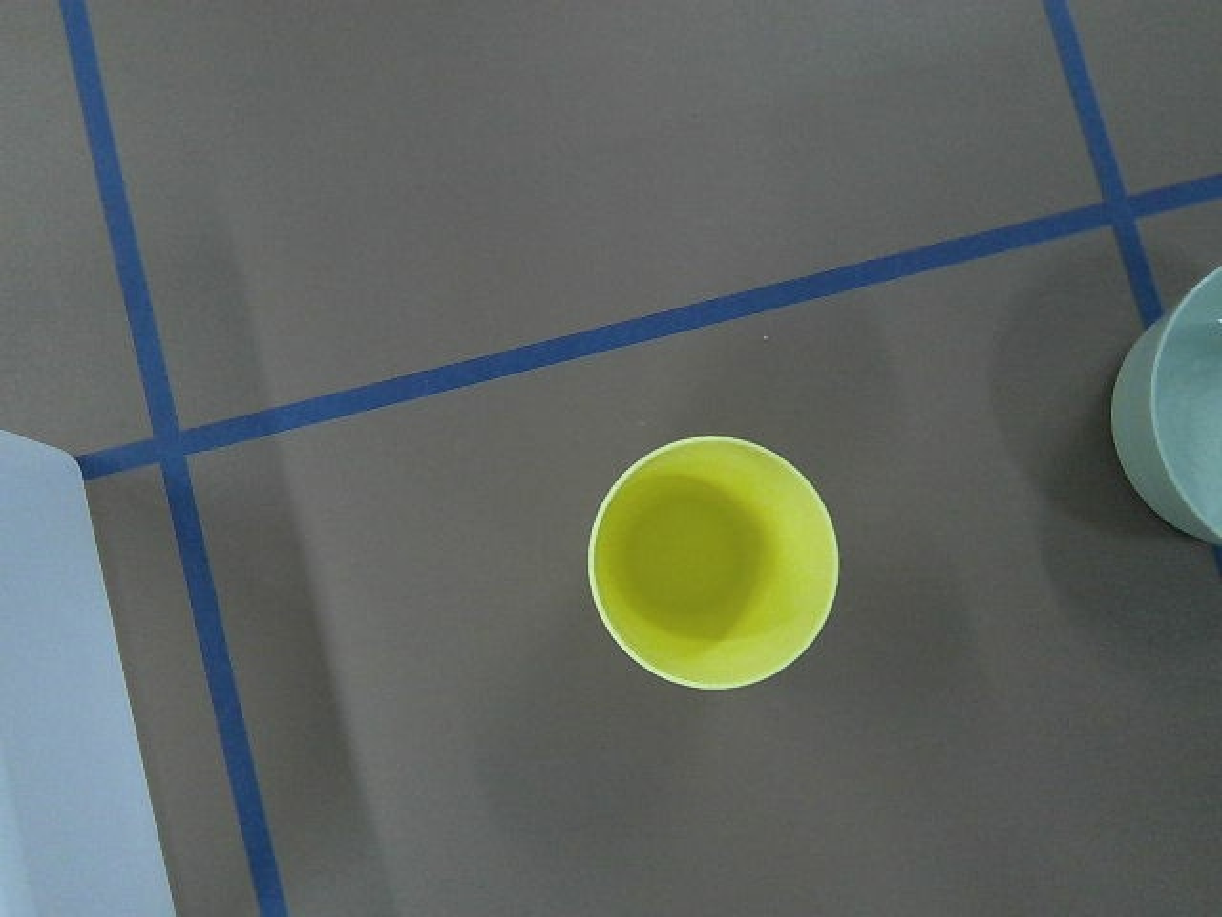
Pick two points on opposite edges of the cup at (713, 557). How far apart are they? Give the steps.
Actual size ≈ 8.1 cm
Endpoints: (713, 436), (713, 688)
Size in the image = 688 − 436 = 252 px
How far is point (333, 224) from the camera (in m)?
0.36
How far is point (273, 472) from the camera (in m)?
0.35
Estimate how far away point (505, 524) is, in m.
0.35
